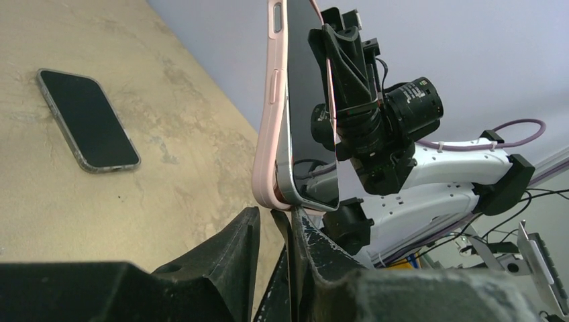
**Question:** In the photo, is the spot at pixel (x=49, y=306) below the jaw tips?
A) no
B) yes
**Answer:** B)

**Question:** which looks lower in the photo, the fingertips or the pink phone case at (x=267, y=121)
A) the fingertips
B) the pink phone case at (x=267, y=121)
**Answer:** A)

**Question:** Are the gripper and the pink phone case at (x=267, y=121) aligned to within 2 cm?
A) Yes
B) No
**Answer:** B)

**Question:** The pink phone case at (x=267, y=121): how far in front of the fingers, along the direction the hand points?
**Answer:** 0.023 m

